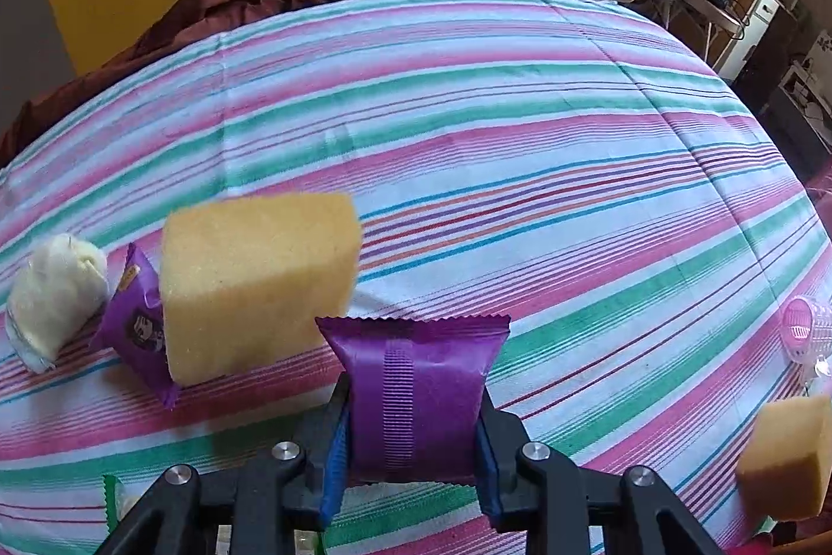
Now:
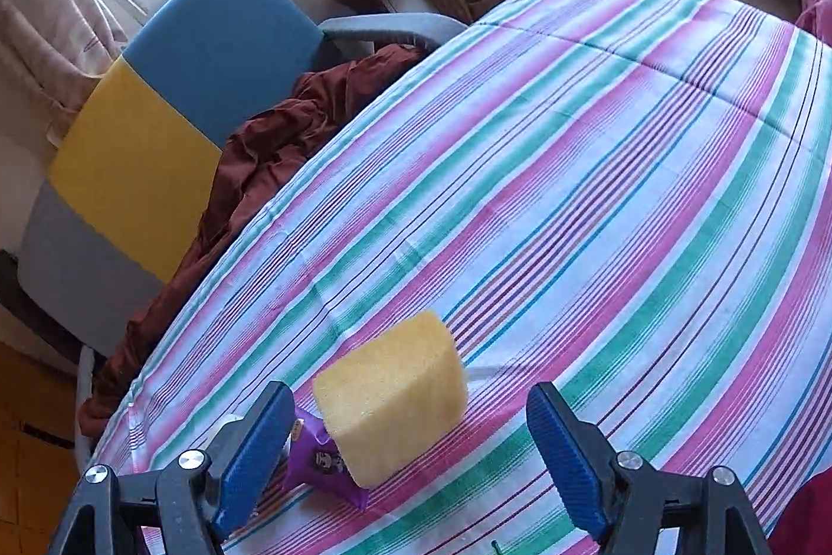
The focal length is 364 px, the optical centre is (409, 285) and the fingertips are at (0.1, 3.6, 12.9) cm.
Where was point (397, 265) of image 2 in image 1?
[322, 144]
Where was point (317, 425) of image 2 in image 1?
[151, 281]
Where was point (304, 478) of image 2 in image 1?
[114, 342]
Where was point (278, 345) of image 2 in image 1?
[154, 175]
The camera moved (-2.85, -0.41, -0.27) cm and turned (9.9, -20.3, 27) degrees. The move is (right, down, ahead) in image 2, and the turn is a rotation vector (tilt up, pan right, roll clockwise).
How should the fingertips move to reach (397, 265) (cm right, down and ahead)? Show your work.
Same point in image 1: (322, 144)
Lens distortion: too large to triangulate
Depth by eye ≈ 25.1 cm
Right of the camera = (x - centre x) * depth / focal length = (397 - 409) * 25.1 / 364 = -0.8 cm
Down from the camera = (y - centre y) * depth / focal length = (265 - 285) * 25.1 / 364 = -1.4 cm
From the fingertips = (right, down, depth) - fingertips = (-0.8, -1.4, 25.1) - (0.1, 3.6, 12.9) = (-0.9, -5.0, 12.2) cm
Is that point where the fingertips would close? no
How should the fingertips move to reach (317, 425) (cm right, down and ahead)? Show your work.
Same point in image 1: (151, 281)
Lens distortion: too large to triangulate
Depth by eye ≈ 19.4 cm
Right of the camera ≈ -5.3 cm
Down from the camera ≈ 8.1 cm
From the fingertips = (right, down, depth) - fingertips = (-5.3, 8.1, 19.4) - (0.1, 3.6, 12.9) = (-5.4, 4.5, 6.5) cm
Is that point where the fingertips would close? no
